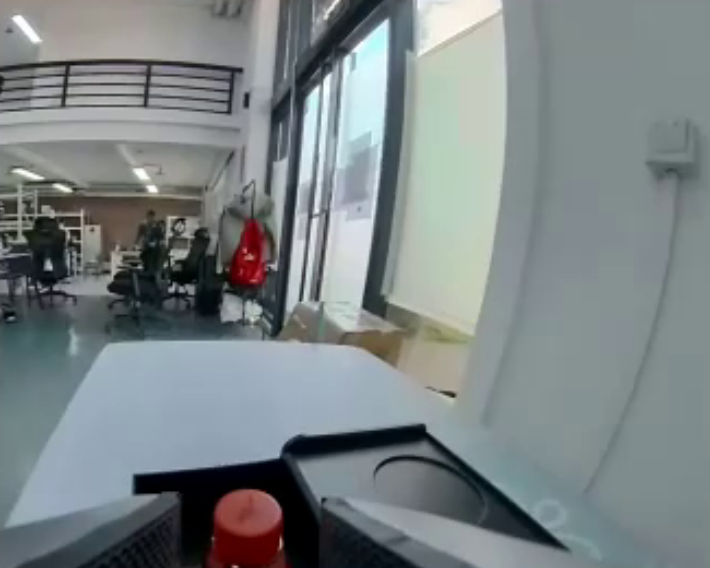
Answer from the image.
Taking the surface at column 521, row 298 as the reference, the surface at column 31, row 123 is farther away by 232 centimetres.
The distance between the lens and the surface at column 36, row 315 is 264 centimetres.
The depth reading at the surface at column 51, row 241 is 294 centimetres.
